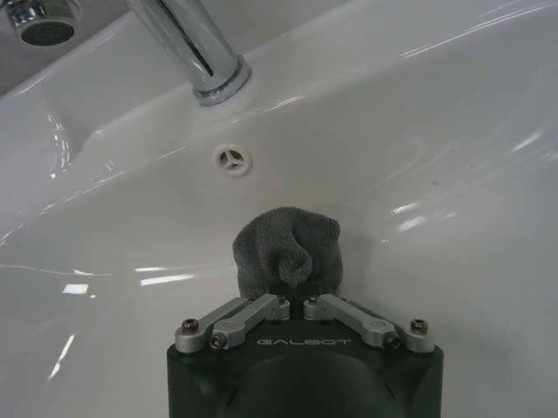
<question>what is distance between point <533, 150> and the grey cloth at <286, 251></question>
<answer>Around 163mm</answer>
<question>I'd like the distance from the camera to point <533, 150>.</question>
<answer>Around 205mm</answer>
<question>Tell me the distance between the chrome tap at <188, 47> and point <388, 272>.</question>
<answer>Around 212mm</answer>
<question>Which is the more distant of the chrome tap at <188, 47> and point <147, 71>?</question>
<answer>Point <147, 71></answer>
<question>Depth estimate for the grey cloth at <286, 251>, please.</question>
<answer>Around 181mm</answer>
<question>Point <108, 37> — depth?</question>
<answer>Around 294mm</answer>
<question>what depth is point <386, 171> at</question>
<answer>Around 240mm</answer>
